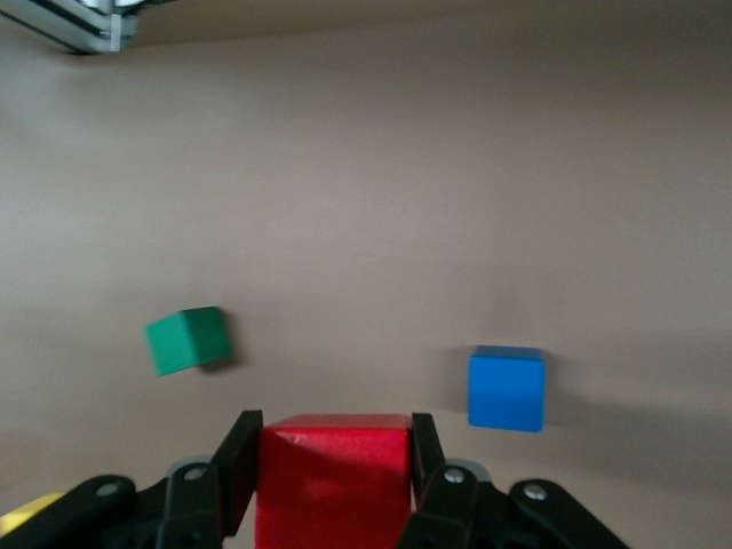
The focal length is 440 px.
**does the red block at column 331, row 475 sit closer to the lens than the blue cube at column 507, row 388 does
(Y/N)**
Y

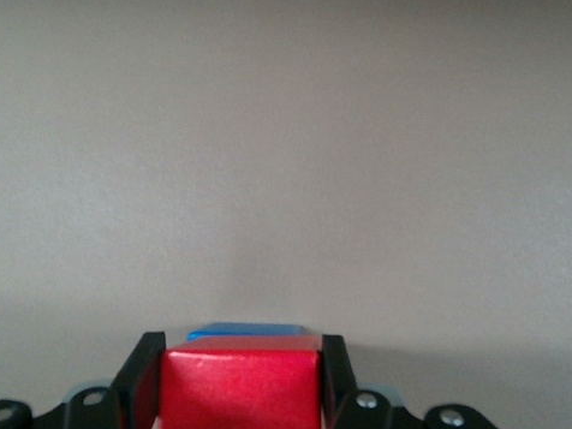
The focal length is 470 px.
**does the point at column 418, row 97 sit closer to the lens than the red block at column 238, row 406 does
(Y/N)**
N

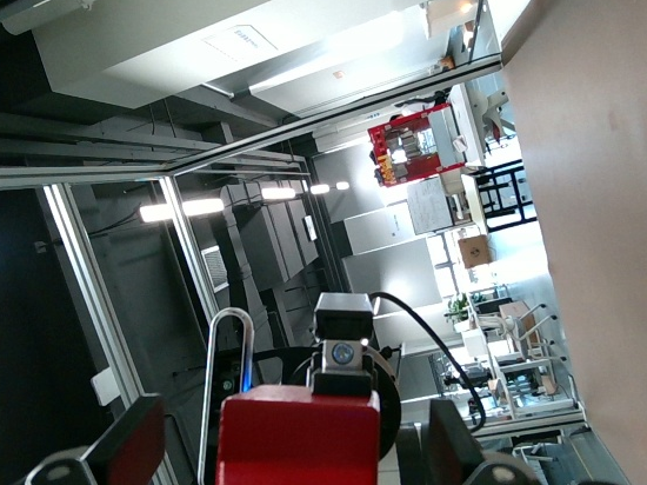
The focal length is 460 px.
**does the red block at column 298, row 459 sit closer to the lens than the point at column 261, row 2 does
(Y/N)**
Y

